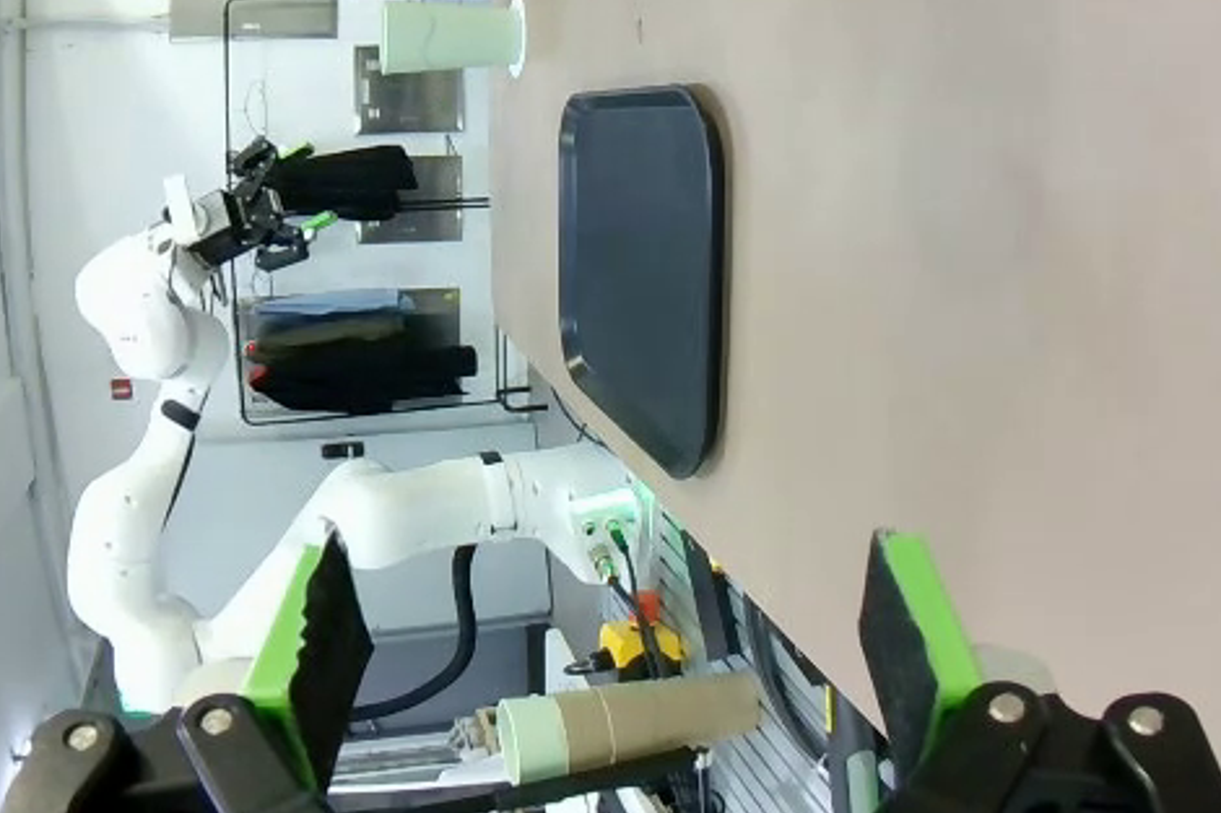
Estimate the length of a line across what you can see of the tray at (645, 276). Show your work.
Actual size ≈ 26.5 cm
Opposite edges: (642, 89), (642, 450)
Size in the image = 450 - 89 = 361 px
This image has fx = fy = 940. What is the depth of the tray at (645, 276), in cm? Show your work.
Distance = focal length * actual size / size in the image = 940 * 26.5 / 361 = 69.0 cm
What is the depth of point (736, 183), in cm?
54.9
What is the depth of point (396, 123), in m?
4.354
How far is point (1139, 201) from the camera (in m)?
0.268
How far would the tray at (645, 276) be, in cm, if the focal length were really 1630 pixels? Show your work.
Distance = focal length * actual size / size in the image = 1630 * 26.5 / 361 = 119.7 cm
